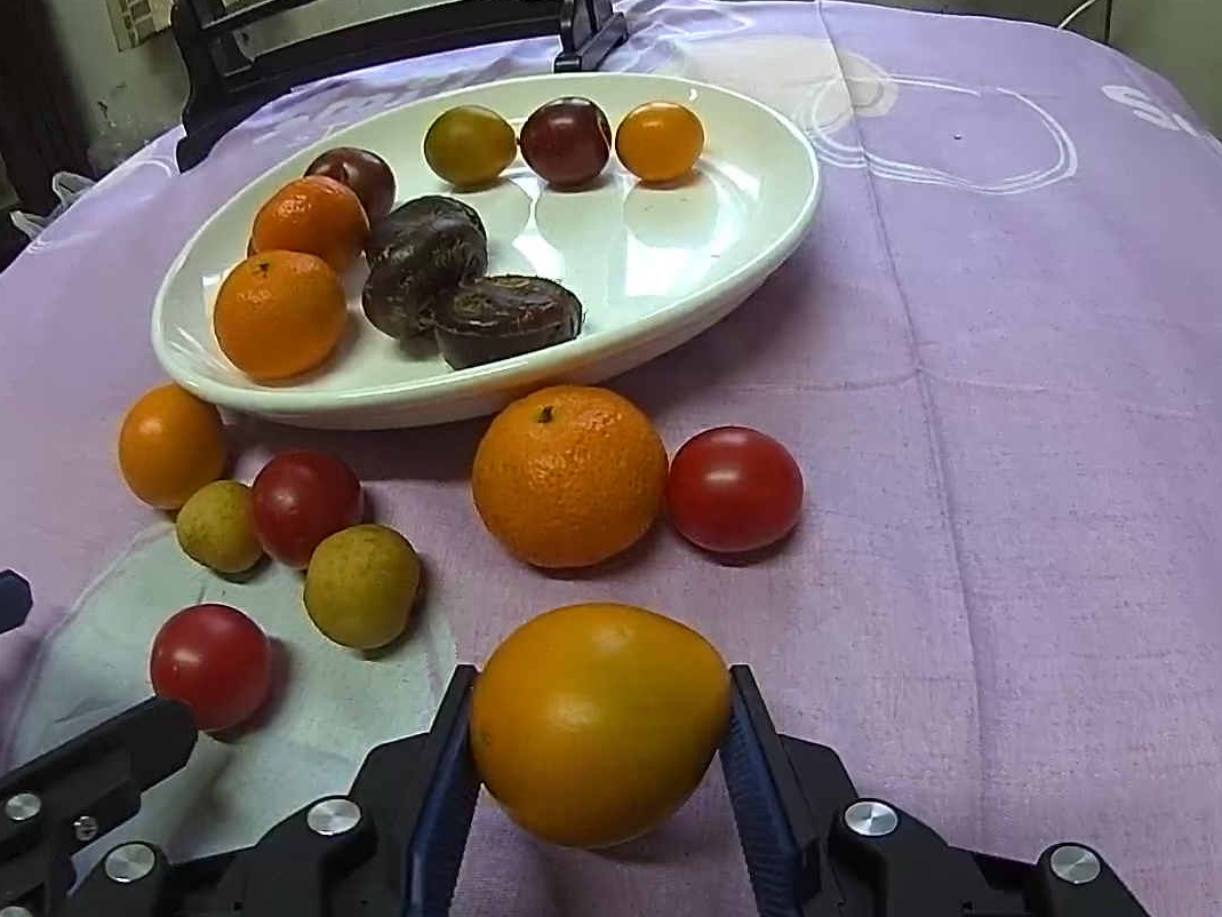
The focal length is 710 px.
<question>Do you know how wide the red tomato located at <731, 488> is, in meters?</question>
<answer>0.030 meters</answer>
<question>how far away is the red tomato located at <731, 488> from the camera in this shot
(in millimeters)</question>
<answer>148 millimeters</answer>
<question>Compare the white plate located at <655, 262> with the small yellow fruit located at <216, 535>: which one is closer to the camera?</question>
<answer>The small yellow fruit</answer>
